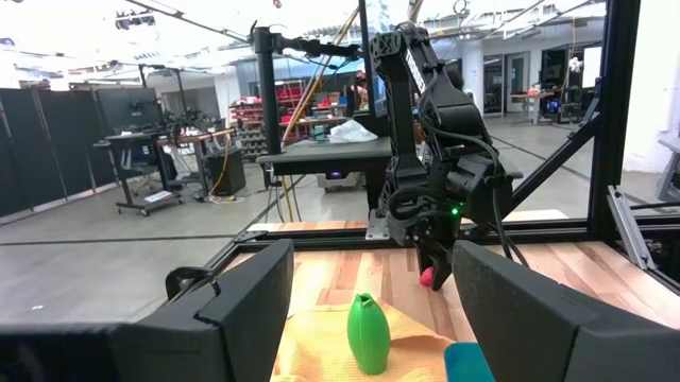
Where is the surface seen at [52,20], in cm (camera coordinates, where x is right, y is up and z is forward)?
(-379.3, 227.7, 445.1)

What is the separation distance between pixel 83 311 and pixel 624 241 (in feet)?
9.52

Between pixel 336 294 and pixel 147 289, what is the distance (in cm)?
245.2

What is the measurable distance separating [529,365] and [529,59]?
18.758 ft

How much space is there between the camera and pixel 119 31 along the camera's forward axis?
4.73 m

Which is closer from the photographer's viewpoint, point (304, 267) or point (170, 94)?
point (304, 267)

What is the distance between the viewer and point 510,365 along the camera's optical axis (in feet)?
0.25

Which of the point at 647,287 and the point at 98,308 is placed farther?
the point at 98,308

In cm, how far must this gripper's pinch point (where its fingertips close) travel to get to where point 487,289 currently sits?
3.6

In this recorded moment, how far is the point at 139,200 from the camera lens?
453.4cm

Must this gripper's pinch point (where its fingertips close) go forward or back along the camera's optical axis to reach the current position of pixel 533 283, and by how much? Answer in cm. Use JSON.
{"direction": "back", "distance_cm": 3.6}

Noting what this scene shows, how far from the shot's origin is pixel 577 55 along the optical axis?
4.66m

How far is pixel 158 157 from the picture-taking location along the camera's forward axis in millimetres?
4486

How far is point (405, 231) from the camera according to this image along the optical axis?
0.50 metres

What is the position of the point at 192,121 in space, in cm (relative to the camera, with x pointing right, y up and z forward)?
(-205.6, 100.5, 469.3)

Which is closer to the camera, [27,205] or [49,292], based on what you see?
[49,292]

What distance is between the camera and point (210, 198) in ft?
15.55

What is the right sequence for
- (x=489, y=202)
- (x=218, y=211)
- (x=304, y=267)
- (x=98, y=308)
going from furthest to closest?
(x=218, y=211), (x=98, y=308), (x=304, y=267), (x=489, y=202)

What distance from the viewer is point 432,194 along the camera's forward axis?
1.548 feet

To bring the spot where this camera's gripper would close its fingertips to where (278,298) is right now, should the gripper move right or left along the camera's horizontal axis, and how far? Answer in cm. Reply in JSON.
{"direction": "left", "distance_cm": 2.7}

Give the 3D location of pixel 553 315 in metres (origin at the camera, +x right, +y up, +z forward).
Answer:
(0.039, -0.022, 0.063)

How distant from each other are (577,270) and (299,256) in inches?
19.88

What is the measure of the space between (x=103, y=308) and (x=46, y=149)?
3424mm

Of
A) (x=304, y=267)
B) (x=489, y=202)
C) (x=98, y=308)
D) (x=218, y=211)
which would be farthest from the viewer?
(x=218, y=211)

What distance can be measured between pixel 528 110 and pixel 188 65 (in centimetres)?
498.6

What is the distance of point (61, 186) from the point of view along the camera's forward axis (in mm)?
4648

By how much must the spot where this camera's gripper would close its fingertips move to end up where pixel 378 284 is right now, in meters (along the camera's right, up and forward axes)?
(0.050, -0.134, 0.473)
